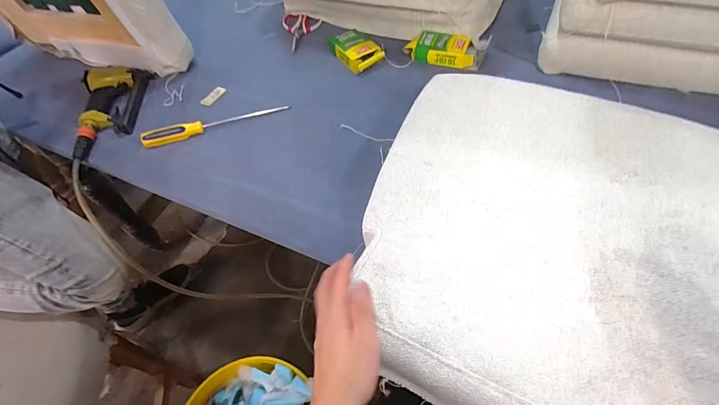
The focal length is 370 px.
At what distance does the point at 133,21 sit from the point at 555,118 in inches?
31.83

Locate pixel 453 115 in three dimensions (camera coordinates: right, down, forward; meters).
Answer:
(0.150, -0.138, 0.587)

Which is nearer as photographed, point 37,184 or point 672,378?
point 672,378

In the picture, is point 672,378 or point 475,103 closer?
point 672,378

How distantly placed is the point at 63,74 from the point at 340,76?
0.68 meters

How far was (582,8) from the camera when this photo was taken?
2.208 ft

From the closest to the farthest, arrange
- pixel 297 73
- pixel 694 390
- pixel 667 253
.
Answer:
1. pixel 694 390
2. pixel 667 253
3. pixel 297 73

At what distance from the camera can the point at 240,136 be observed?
73.3 centimetres

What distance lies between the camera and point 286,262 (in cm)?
144.0

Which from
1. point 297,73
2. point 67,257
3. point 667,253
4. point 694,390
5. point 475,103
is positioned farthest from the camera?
point 297,73

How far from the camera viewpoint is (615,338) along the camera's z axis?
38.1cm

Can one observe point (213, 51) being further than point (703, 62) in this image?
Yes

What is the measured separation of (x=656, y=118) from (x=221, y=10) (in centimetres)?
104.4

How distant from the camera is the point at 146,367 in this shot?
92.5cm

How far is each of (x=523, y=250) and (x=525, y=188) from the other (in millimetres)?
96

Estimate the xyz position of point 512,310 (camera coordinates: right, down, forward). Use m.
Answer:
(0.166, 0.118, 0.401)

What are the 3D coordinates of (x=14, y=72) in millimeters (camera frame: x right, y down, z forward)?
(-829, -312, 886)

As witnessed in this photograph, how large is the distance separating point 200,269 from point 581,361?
1.28m

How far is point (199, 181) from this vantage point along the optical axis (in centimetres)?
64.4

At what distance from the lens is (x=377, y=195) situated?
20.78 inches

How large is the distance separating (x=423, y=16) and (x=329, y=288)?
69.2 cm

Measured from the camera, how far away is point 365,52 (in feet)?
2.69

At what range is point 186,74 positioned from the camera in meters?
0.87
